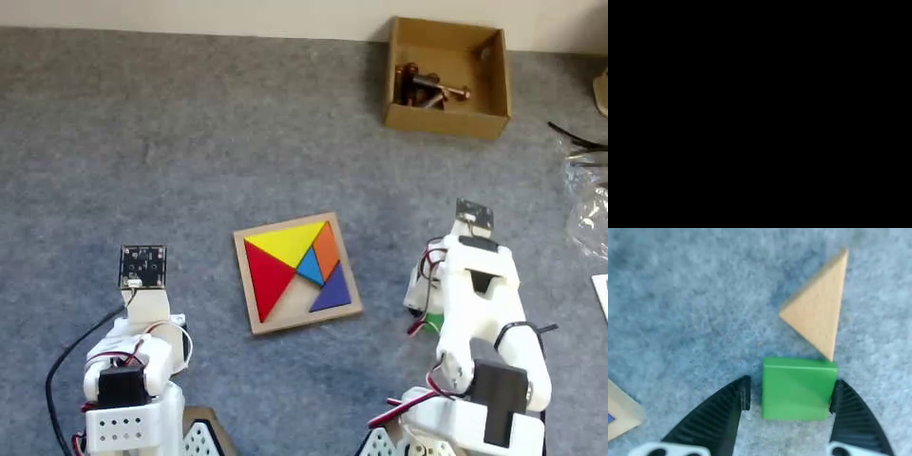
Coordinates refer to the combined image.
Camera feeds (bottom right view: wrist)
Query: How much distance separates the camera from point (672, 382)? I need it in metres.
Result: Around 0.11 metres
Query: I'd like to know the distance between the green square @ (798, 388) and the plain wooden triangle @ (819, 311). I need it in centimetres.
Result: Around 4 centimetres
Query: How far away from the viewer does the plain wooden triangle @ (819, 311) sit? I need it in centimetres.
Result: Around 8 centimetres
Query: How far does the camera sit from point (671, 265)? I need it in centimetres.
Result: Around 8 centimetres
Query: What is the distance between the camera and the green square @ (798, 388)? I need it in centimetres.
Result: Around 10 centimetres
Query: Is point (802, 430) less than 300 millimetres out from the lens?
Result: Yes
